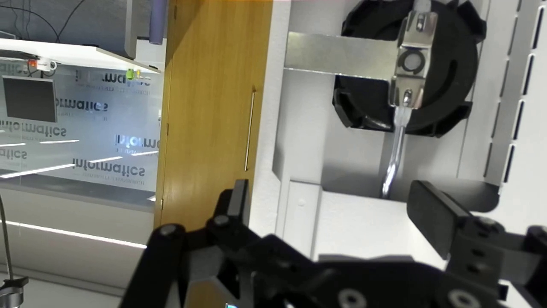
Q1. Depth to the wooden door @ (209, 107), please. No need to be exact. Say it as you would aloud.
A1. two hundred fifty-two centimetres

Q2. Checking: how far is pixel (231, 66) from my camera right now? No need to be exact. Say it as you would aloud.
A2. two hundred forty-nine centimetres

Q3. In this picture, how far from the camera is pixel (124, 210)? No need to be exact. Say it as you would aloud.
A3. two hundred seventy-seven centimetres

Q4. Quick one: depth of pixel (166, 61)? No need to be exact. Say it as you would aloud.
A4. two hundred fifty-seven centimetres

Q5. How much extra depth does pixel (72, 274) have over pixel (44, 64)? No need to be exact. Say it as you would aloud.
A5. sixty-two centimetres

